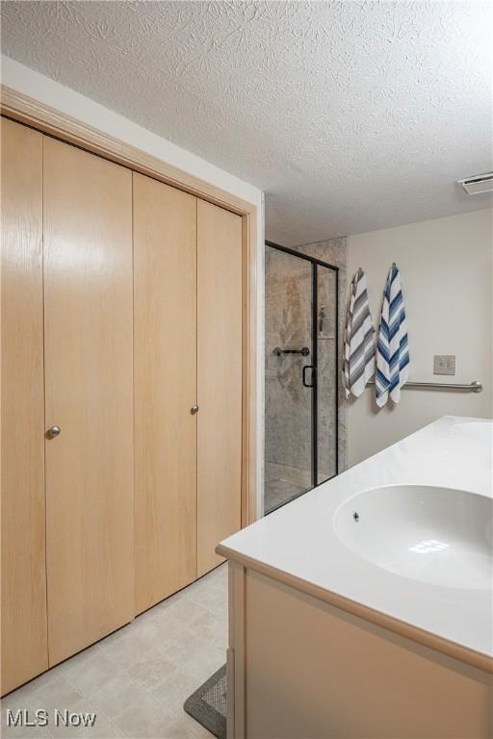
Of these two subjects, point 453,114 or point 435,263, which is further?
point 435,263

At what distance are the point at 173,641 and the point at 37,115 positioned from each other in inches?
79.3

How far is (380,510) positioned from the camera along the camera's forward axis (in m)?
1.14

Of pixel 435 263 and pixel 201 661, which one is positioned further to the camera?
pixel 435 263

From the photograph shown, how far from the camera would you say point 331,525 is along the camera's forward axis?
897 millimetres

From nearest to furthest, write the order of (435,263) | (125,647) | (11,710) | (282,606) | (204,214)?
(282,606)
(11,710)
(125,647)
(204,214)
(435,263)

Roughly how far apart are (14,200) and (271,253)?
5.90ft

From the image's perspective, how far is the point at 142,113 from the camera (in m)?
1.55

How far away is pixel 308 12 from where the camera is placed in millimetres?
1099

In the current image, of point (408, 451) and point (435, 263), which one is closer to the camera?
point (408, 451)

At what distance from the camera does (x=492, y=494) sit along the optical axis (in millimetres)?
1097

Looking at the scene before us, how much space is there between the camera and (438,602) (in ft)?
2.07

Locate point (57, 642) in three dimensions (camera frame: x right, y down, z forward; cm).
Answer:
(-70, 100, 146)

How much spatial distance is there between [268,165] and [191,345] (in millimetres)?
992

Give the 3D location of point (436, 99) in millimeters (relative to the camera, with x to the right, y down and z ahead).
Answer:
(718, -1020, 1502)

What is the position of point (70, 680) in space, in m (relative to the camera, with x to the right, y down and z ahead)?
(-0.63, 1.12, 1.43)

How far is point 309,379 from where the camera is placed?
3.16m

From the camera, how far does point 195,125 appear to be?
164 cm

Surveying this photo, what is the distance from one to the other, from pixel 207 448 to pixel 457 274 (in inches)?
84.8

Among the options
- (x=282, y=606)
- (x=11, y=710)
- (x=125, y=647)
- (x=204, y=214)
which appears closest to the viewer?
(x=282, y=606)

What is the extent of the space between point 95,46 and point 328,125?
3.03 ft

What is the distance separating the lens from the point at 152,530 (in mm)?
1795

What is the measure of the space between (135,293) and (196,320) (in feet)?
1.24
